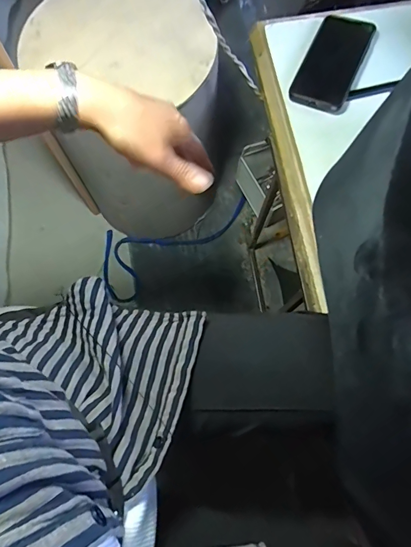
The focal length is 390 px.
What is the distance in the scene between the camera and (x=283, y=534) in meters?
0.46

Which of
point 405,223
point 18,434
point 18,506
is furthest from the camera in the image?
point 405,223

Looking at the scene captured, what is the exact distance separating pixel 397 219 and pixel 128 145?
0.691ft

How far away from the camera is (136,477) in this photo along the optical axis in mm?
343

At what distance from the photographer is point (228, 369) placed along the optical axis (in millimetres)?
398

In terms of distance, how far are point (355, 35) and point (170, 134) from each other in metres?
0.39

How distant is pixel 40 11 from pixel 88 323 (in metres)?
0.54

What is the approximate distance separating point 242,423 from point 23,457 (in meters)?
0.25

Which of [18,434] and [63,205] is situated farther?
[63,205]

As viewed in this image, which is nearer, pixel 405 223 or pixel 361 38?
pixel 405 223

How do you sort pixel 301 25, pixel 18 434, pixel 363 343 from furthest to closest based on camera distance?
1. pixel 301 25
2. pixel 363 343
3. pixel 18 434

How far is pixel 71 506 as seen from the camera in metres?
0.19

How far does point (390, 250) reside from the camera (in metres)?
0.26

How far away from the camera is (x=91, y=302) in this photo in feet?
1.30

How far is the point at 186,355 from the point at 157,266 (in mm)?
586

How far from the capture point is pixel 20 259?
99.1 centimetres

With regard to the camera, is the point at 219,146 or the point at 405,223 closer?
the point at 405,223

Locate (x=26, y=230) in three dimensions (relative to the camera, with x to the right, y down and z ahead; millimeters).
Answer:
(-457, -111, 988)

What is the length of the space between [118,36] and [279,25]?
0.25 m

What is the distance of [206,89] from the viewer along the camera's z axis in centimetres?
59.2

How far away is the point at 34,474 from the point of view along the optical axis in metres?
0.18

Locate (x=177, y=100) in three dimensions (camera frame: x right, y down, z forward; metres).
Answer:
(-0.041, -0.249, 0.558)

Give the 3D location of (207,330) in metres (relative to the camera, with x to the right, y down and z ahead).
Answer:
(0.002, 0.061, 0.414)
